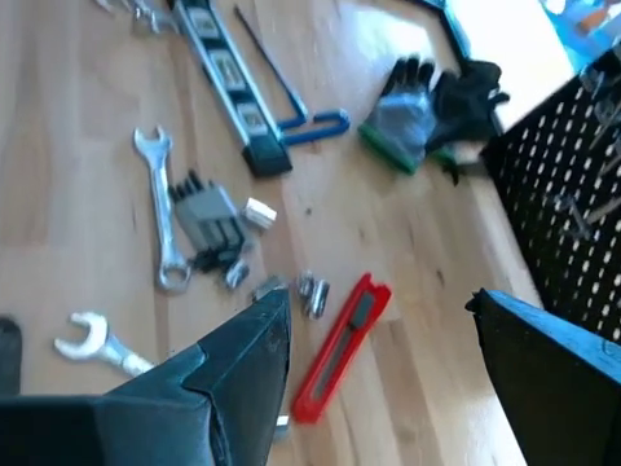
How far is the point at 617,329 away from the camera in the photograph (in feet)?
1.32

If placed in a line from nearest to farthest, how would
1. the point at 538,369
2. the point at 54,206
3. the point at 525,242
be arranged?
the point at 538,369, the point at 54,206, the point at 525,242

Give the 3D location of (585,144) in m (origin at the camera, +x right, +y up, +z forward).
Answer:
(0.293, 0.095, 0.420)

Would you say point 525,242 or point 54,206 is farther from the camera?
point 525,242

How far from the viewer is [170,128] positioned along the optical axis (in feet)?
1.21

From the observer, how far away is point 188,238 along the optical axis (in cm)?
33.3

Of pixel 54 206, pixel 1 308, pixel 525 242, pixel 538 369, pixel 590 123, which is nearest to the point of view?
pixel 538 369

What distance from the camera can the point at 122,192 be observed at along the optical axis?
326mm

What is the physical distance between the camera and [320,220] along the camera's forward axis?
0.40 m

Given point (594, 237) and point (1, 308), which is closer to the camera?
point (1, 308)

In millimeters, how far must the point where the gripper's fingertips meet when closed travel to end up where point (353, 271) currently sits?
288

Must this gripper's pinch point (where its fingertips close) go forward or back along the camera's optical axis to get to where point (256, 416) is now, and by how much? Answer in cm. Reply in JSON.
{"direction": "back", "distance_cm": 2.8}

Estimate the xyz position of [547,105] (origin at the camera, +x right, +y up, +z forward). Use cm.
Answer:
(27.6, 14.9, 46.3)

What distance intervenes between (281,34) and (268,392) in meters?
0.49

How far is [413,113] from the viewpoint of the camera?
1.619 feet

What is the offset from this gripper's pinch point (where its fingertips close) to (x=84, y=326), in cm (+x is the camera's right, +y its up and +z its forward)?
(-16.2, -4.0, 16.9)

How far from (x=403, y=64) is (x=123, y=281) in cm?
45.1

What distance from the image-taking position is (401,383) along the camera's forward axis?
36.5 centimetres

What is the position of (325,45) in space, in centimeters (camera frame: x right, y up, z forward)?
(2.0, 23.5, 52.6)

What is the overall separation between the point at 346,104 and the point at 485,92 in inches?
10.28

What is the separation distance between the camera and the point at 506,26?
0.95m

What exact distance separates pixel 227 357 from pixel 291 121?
38.8cm

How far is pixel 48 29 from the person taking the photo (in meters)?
0.36

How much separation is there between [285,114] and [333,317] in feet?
0.71

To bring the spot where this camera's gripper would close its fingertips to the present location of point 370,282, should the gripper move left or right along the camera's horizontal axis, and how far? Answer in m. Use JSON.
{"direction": "right", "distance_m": 0.035}

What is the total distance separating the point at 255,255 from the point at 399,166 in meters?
0.21

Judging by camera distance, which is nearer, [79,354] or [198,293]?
[79,354]
